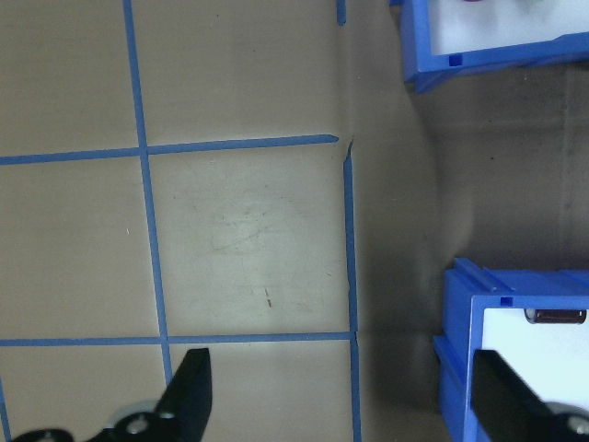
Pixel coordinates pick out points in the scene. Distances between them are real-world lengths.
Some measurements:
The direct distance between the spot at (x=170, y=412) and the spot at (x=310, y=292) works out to 41.1 centimetres.
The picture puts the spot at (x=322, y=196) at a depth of 49.5 centimetres.
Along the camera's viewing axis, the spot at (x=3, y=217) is 53.4 centimetres out.
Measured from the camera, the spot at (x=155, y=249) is 52.3 centimetres away.
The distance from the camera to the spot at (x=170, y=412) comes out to 10.7 centimetres.
